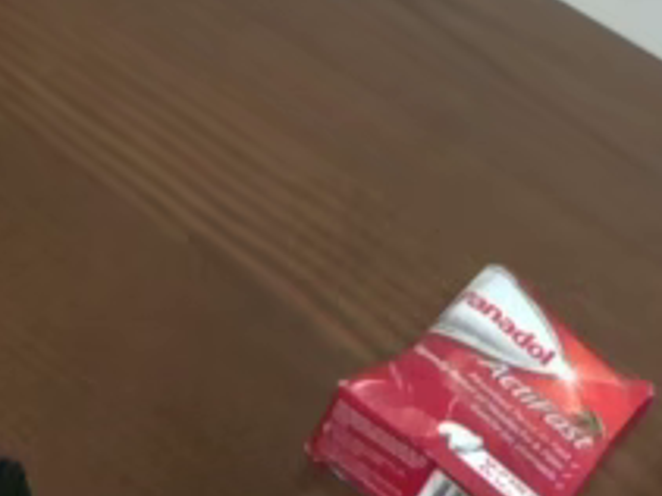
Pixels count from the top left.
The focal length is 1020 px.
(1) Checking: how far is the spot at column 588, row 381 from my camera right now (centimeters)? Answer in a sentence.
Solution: I'd say 31.6 cm.
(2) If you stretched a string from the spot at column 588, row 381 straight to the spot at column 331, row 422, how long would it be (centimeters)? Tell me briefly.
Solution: About 8.1 cm apart.
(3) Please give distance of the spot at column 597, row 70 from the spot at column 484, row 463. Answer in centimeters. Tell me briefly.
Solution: Close to 34.0 cm.
